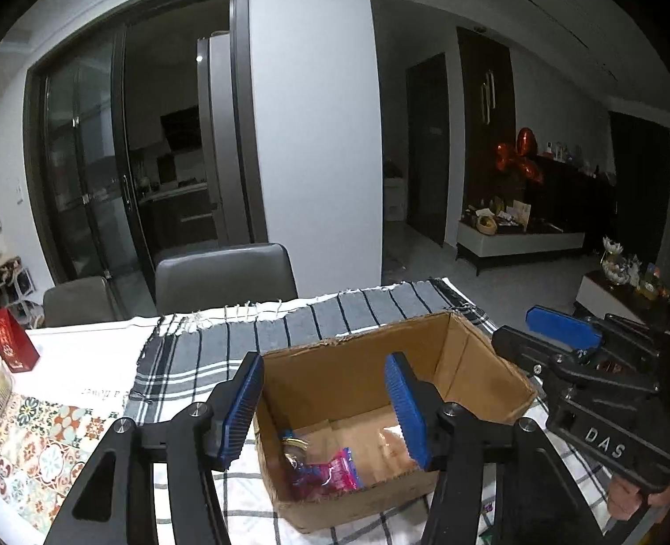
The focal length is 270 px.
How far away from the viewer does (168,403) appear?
33.9cm

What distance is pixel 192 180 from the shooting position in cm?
303.4

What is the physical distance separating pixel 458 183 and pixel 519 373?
8.177 feet

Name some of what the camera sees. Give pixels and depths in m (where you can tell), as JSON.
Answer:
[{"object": "pink packet", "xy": [333, 472], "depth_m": 0.247}, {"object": "open cardboard box", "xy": [350, 346], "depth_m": 0.263}, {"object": "checked cloth", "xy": [205, 355], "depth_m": 0.447}, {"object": "red gift bag", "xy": [8, 341]}, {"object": "patterned mat", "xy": [32, 439]}]

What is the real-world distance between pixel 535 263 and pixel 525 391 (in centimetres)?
294.2

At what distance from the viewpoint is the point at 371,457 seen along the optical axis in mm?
268

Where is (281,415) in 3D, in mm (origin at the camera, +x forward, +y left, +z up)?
(281, 62, -166)

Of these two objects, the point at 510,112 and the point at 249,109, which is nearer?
the point at 249,109

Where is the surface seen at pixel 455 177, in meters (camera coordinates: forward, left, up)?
(2.303, -1.152, 0.910)

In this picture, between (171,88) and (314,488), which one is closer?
(314,488)

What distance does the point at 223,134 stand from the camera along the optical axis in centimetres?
117.2

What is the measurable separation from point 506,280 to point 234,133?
7.586 feet

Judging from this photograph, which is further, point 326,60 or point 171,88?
point 171,88

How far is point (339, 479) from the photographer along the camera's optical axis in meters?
0.239

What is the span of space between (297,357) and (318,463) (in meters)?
0.143

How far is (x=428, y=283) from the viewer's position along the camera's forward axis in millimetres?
648

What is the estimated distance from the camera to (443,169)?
248.4 centimetres

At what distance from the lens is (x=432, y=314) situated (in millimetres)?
284
